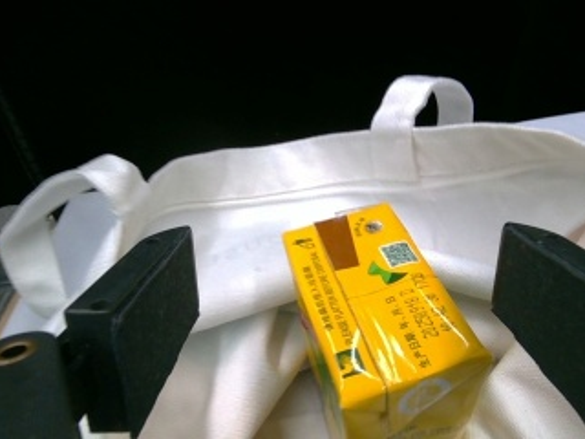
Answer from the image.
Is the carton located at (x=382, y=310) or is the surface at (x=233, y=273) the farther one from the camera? The surface at (x=233, y=273).
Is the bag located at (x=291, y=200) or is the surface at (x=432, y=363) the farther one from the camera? The bag located at (x=291, y=200).
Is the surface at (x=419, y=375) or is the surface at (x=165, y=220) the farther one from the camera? The surface at (x=165, y=220).
